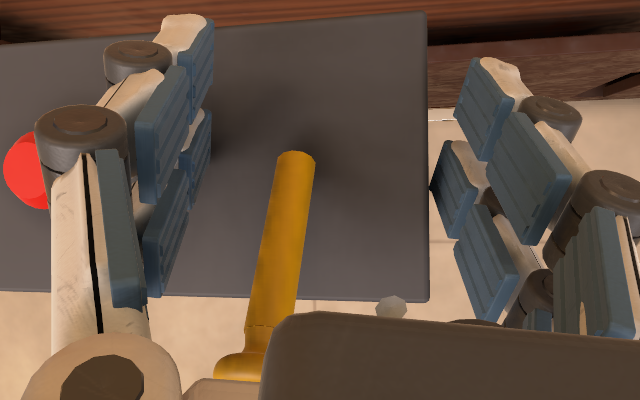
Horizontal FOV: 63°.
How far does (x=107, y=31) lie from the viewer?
0.545 meters

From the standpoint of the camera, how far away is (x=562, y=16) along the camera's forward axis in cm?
53.5

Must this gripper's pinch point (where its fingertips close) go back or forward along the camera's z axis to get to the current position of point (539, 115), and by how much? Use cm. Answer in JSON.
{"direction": "back", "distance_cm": 2.5}

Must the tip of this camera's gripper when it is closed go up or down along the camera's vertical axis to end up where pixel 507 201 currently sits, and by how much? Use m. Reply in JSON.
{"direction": "down", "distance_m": 0.018}

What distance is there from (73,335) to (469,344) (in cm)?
5.0

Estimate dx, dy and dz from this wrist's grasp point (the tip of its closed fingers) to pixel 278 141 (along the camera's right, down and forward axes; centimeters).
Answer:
(-1.7, -0.1, 1.8)

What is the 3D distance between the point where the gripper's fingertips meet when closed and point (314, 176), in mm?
20

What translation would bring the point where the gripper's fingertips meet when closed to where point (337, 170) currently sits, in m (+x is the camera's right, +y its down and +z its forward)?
(0.001, 0.008, 0.015)

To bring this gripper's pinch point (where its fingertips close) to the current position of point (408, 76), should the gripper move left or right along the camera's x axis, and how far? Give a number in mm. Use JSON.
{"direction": "right", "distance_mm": 23}

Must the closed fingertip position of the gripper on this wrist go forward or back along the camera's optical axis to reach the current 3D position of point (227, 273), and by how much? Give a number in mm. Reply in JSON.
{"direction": "forward", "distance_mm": 25}

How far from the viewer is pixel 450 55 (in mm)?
535

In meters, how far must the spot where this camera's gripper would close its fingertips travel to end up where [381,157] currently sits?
0.020

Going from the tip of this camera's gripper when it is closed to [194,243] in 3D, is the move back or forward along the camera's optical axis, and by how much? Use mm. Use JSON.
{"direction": "forward", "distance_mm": 27}

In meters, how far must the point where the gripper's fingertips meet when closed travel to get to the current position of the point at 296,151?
0.014

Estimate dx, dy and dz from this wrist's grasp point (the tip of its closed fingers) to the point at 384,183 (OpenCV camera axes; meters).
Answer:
(0.016, 0.012, 0.013)

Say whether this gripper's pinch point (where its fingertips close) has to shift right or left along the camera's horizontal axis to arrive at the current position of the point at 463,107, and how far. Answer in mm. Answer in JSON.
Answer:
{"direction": "right", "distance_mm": 39}

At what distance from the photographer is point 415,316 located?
3.668 feet

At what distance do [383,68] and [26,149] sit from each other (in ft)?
0.378

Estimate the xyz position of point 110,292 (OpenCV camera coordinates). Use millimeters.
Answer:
(-27, 12, 67)

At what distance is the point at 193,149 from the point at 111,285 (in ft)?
0.268
